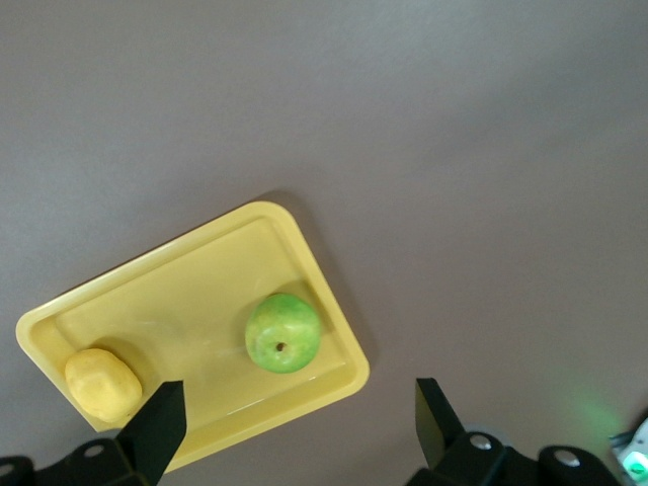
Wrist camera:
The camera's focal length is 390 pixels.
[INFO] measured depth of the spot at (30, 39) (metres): 0.353
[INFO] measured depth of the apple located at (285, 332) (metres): 0.394
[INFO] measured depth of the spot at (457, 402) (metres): 0.528
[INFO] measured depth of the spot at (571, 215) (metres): 0.447
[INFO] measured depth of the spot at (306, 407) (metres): 0.481
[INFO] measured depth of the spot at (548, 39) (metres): 0.383
